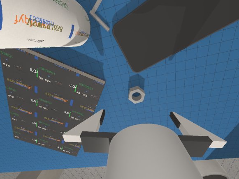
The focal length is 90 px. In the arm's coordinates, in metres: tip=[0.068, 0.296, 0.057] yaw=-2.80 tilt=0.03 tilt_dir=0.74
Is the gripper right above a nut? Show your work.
Nut: pixel (138, 98)
Spot straight below the gripper: (135, 100)
Offset right in the image ≈ 0.005 m
Offset up in the image ≈ 0.001 m
Image right, in the arm's axes = (cos(yaw), sin(yaw)) = (cos(-2.80), sin(-2.80)) = (-0.942, -0.335)
Image up, in the arm's axes = (-sin(yaw), cos(yaw)) = (0.335, -0.942)
Move = offset right * image right + offset up * image up = 0.005 * (-0.942, -0.335) + 0.001 * (0.335, -0.942) = (-0.004, -0.003) m
Goal = tip + move = (0.068, 0.296) + (-0.004, -0.003) = (0.064, 0.293) m
Distance to move = sqrt((-0.004)^2 + (-0.003)^2) = 0.005 m
Lined up (within 0.02 m)? 0.005 < 0.02, so yes
